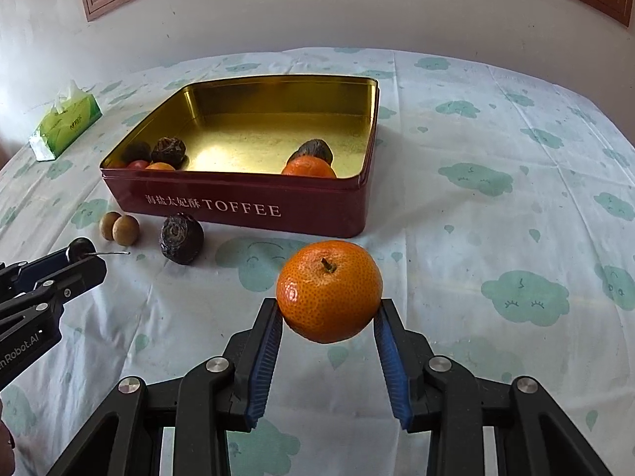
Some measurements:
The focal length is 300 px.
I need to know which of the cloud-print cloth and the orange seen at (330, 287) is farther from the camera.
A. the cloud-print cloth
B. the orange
A.
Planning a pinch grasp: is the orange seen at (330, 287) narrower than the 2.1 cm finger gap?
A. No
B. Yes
A.
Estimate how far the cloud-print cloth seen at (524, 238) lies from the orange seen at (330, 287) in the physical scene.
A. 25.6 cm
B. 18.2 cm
B.
